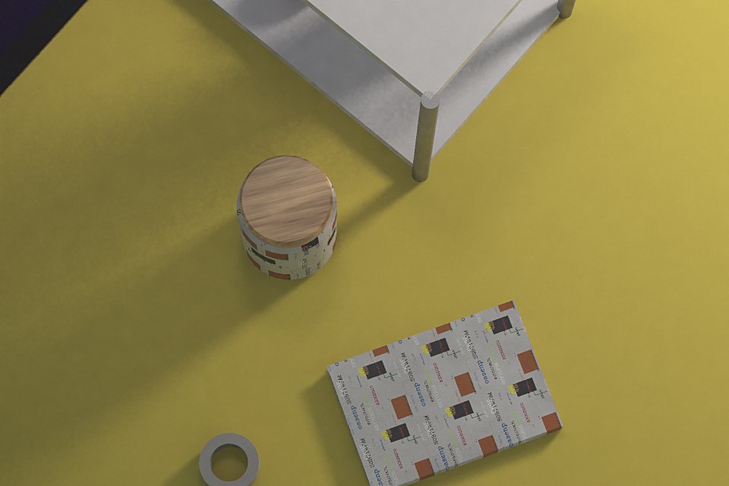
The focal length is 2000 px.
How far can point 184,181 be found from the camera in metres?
1.75

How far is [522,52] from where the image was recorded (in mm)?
1774

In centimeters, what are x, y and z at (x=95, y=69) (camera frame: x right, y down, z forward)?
(-24.0, -15.4, 177.9)

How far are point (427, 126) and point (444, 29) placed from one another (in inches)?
3.16

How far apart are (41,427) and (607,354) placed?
0.49 meters

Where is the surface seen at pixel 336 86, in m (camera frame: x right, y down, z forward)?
(-0.025, -0.138, 1.765)

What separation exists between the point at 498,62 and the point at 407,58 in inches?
8.83

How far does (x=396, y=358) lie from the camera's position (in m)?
1.70

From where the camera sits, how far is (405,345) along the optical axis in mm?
1707

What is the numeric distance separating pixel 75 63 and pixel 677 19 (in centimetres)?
54.1

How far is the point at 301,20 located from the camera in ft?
5.84

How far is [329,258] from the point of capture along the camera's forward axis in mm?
1732

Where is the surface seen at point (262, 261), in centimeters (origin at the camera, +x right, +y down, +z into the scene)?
(-8.6, 1.6, 168.9)

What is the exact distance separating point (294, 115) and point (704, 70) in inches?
14.51

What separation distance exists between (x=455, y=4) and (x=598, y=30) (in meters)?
0.26

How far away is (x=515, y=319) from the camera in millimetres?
1714

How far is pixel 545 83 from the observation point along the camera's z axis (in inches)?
70.10

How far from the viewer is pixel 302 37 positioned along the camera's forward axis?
177.6 centimetres
